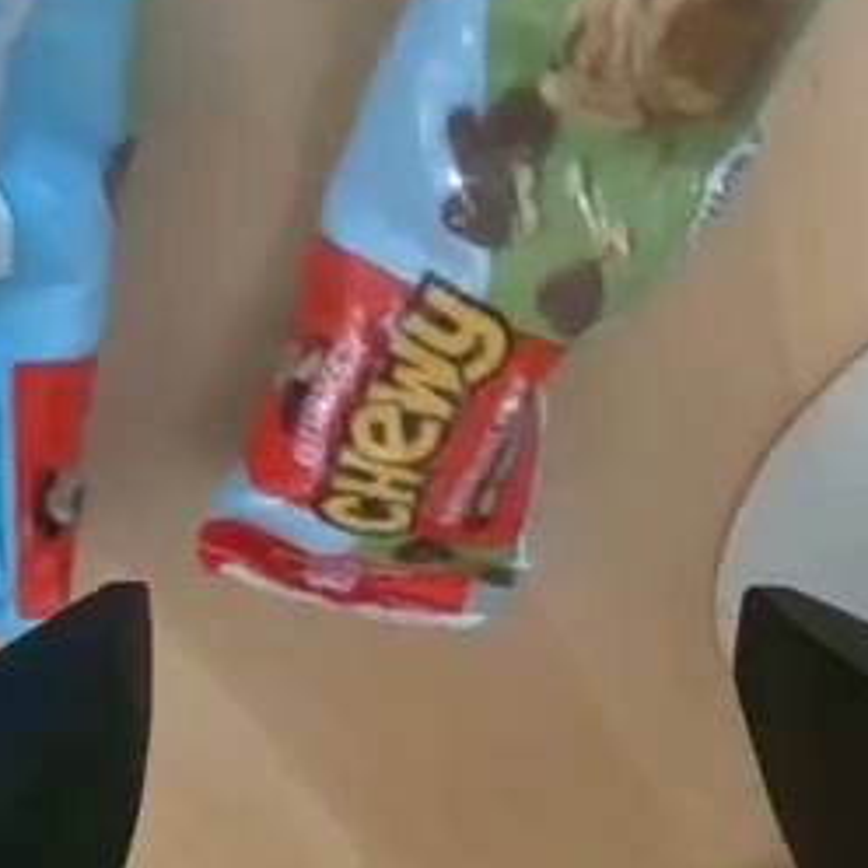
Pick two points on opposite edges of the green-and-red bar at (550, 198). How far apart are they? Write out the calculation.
Actual span ≈ 3.8 cm
Edge pixels: (362, 104), (678, 262)
Span in the image = sqrt((678 - 362)^2 + (262 - 104)^2) = 353 px
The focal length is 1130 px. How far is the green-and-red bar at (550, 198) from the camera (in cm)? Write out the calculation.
Depth = focal length * actual span / span in the image = 1130 * 3.8 / 353 = 12.2 cm
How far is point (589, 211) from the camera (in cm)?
11.6
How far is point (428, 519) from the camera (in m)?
0.136
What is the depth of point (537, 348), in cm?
12.3
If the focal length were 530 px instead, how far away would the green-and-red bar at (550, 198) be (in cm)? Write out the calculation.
Depth = focal length * actual span / span in the image = 530 * 3.8 / 353 = 5.7 cm
